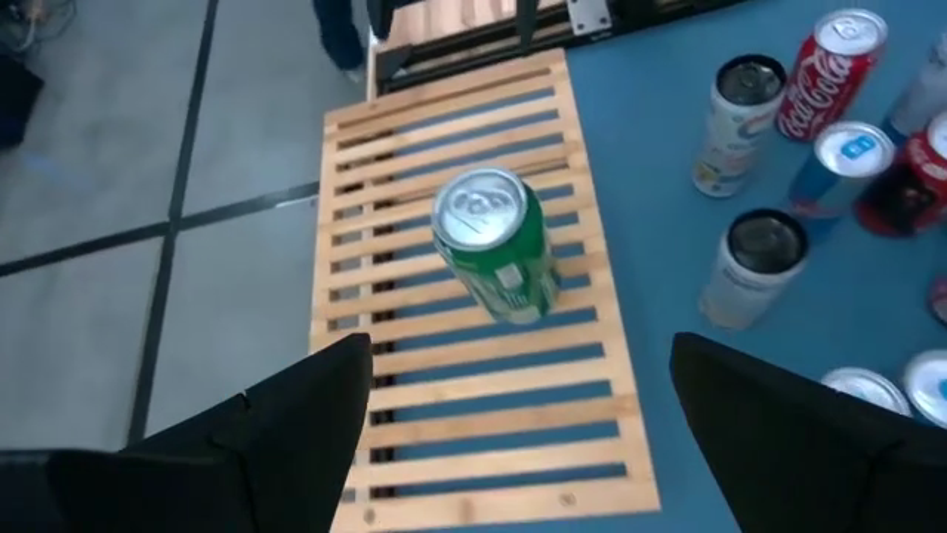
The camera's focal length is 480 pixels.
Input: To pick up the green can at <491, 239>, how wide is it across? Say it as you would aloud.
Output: six centimetres
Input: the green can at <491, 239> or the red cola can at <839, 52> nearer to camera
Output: the green can
